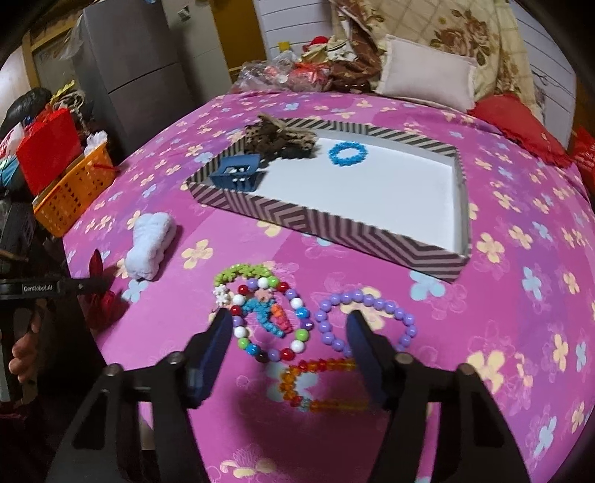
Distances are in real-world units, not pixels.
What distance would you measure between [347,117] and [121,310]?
1.698 feet

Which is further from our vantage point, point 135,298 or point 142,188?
point 142,188

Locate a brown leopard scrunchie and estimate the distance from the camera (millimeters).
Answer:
(283, 135), 329 millimeters

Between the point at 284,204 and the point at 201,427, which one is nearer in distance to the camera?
the point at 201,427

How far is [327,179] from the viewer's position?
28.2 cm

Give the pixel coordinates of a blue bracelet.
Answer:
[348, 153]

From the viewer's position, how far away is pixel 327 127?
0.34 m

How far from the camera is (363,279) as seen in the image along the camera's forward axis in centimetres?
18.6

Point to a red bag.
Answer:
[48, 148]

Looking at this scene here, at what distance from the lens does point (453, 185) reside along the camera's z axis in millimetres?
237

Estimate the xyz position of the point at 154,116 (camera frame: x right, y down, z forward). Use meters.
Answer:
(-0.815, -0.851, 1.039)

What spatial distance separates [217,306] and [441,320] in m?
0.19

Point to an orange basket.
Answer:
(71, 193)

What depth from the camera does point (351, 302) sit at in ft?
0.57

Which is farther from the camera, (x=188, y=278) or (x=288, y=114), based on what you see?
(x=288, y=114)

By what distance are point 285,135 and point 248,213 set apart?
0.552ft

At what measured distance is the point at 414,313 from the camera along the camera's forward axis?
0.515ft

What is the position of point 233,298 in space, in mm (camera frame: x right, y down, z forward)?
(-44, 36, 182)

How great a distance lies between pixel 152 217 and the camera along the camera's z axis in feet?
0.77

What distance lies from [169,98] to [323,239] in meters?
1.51

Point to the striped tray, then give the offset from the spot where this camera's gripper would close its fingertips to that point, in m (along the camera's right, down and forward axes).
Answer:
(335, 226), offset (0.041, -0.060, 0.065)

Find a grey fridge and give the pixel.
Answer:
(141, 70)

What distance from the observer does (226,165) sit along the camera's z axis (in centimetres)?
30.4
